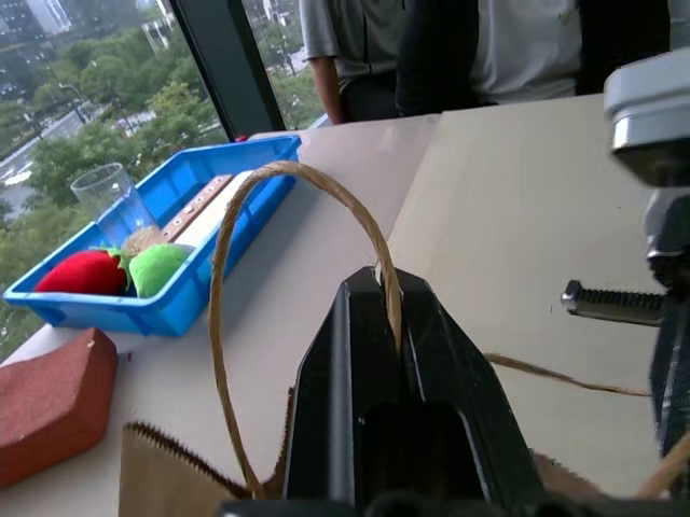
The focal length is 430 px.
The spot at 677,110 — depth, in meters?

0.111 m

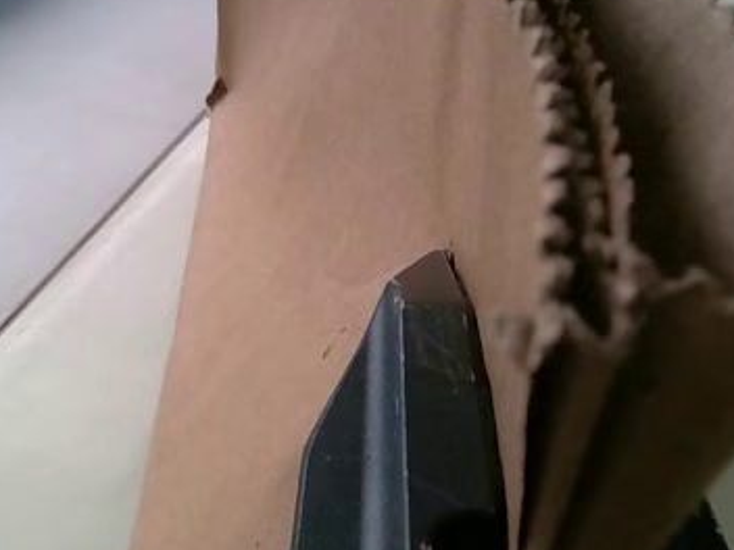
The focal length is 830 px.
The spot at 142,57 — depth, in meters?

0.291 m

